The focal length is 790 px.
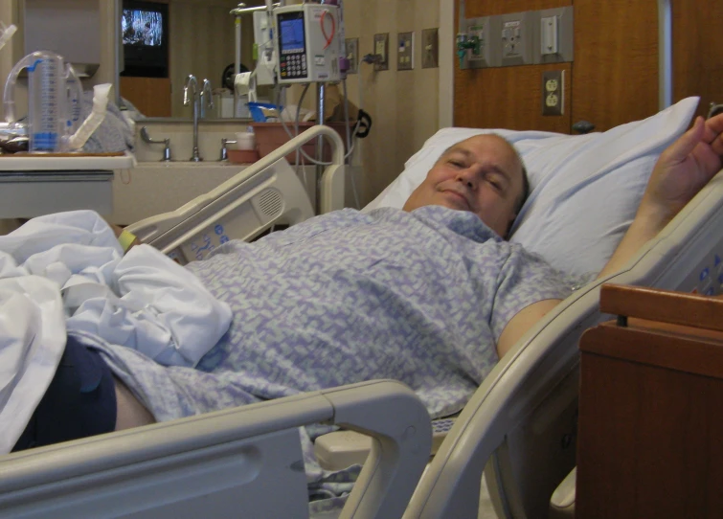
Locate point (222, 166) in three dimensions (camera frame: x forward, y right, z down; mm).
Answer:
(3271, -575, -387)

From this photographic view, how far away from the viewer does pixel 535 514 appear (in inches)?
44.9

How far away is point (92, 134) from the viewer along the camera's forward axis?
254cm

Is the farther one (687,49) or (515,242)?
(687,49)

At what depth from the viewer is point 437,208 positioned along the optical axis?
167cm

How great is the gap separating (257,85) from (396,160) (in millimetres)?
792

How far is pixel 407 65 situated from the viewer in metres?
3.41

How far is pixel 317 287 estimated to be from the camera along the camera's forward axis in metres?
1.38

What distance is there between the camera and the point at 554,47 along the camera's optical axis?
2.62 m

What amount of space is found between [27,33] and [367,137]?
155 centimetres

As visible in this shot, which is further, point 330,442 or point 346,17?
point 346,17

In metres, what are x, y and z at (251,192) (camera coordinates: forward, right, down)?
(2.32, -0.32, -0.20)

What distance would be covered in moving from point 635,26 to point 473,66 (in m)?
0.67

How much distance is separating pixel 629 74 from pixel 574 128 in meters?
0.23

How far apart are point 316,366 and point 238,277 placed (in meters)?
0.27

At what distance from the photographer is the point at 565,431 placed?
1.17 meters

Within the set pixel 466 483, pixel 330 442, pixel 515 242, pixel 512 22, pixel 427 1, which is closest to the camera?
pixel 466 483

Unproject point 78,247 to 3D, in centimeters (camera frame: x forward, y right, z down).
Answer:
(135, -49, -2)

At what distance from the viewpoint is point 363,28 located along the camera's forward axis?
3611 mm

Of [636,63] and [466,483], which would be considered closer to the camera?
[466,483]

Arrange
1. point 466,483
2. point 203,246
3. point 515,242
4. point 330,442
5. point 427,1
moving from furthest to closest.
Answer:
point 427,1, point 203,246, point 515,242, point 330,442, point 466,483

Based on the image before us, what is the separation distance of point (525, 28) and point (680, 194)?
1.41m

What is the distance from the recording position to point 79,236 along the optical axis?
1.40 meters
